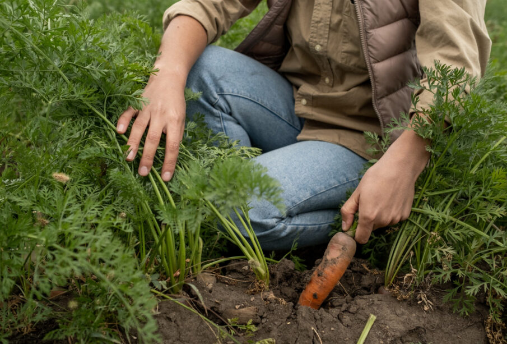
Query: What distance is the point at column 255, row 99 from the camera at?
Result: roughly 49.7 inches
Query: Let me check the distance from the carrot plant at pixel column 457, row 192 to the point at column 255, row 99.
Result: roughly 17.8 inches
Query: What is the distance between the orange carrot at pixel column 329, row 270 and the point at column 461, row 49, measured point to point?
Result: roughly 16.0 inches
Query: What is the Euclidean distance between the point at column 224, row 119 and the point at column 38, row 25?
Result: roughly 17.2 inches
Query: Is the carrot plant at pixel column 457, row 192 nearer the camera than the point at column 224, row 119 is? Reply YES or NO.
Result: YES
